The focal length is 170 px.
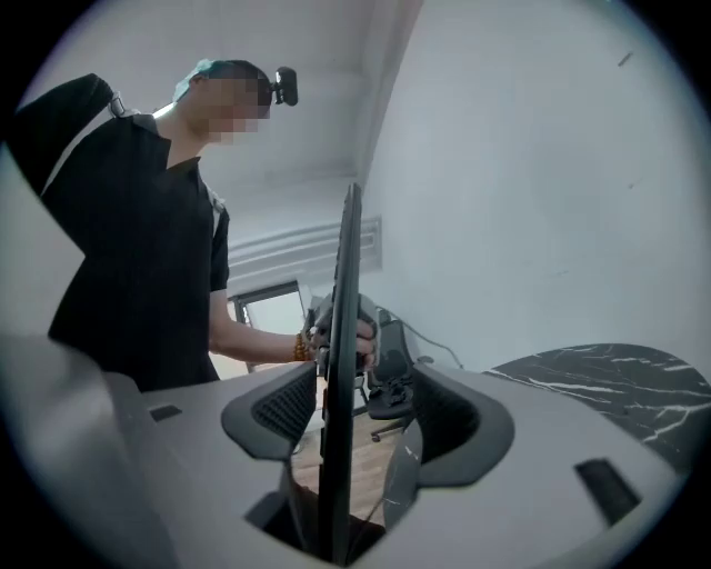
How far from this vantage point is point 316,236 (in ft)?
5.545

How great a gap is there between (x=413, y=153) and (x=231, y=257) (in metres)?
1.820

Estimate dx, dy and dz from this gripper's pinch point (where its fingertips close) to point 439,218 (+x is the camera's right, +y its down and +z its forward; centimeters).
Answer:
(50.0, -44.9, 83.2)

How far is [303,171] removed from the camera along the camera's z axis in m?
2.255

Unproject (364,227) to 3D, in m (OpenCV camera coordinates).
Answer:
(0.064, -0.622, 1.824)

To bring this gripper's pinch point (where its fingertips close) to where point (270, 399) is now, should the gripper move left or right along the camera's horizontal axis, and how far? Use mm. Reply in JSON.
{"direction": "left", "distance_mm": 32}

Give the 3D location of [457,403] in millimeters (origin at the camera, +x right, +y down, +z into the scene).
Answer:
(45, 56, 61)

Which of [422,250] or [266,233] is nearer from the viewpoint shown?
[422,250]

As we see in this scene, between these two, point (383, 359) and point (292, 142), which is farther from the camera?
point (292, 142)

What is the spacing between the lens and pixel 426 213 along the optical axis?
1044 millimetres

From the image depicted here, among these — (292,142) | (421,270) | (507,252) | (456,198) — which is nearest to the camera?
(507,252)

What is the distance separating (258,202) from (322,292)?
163.7cm

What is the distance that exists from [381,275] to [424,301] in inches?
33.10

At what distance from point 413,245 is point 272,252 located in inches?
54.35

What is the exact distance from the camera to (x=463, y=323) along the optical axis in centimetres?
94.2

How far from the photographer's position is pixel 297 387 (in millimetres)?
81

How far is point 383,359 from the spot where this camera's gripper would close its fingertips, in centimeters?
158.9

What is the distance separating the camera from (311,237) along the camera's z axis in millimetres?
1674

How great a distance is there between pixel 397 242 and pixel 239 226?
2.101m

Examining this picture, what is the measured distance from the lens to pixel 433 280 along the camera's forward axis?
1.158 meters

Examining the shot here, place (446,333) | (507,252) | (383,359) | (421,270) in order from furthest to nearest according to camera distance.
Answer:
(383,359) > (421,270) > (446,333) > (507,252)

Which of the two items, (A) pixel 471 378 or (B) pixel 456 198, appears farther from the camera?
(B) pixel 456 198

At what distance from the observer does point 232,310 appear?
1.918m

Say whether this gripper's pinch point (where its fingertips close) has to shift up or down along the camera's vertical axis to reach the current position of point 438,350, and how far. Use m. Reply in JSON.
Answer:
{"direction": "down", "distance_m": 0.516}

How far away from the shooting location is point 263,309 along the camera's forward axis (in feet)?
6.805

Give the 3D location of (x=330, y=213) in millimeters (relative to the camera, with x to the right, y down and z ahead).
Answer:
(-387, -928, 2149)

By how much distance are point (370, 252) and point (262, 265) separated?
4.294 feet
